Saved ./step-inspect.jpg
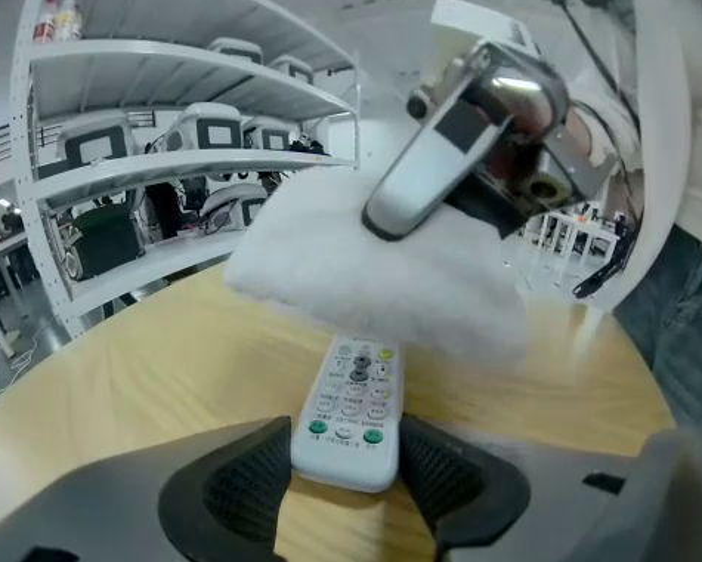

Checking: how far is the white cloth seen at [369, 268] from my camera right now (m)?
0.097 meters
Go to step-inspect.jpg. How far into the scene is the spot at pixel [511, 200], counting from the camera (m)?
0.141 meters
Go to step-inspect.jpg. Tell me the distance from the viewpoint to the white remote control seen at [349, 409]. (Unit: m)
0.091 meters
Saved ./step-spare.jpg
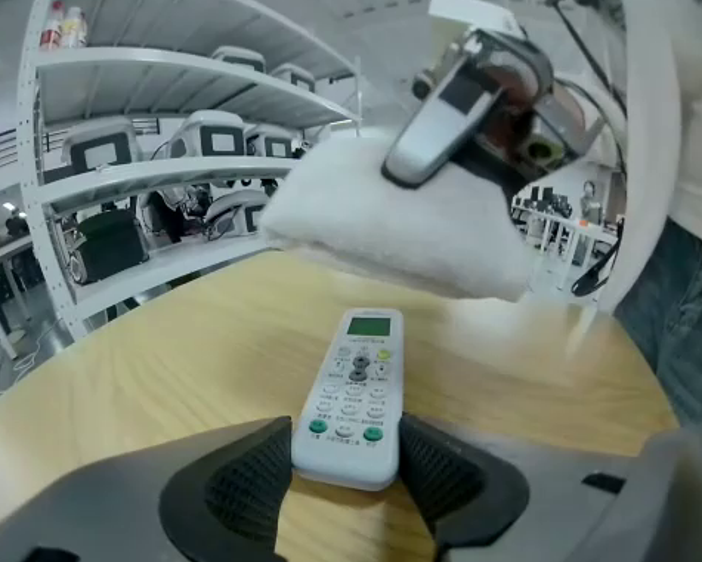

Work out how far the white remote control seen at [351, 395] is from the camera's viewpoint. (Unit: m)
0.096 meters
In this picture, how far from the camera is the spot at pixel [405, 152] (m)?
0.111 meters
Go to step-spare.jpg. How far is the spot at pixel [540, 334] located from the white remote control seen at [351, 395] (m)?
0.200 meters
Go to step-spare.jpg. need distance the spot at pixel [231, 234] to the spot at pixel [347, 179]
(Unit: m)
1.205 meters
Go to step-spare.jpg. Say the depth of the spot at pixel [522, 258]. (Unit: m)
0.104 meters
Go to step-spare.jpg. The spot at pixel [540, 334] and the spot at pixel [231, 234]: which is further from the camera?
The spot at pixel [231, 234]
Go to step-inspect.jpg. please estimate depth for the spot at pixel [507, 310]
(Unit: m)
0.096 meters
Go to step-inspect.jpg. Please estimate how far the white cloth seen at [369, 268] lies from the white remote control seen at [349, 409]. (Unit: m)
0.064 meters
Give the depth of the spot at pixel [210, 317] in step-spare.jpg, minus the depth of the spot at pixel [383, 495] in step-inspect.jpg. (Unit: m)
0.142 meters
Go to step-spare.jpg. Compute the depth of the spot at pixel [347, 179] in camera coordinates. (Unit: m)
0.118 meters
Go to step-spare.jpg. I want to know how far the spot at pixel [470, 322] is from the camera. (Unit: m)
0.199 meters
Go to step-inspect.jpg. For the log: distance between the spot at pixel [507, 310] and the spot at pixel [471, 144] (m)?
0.079 meters
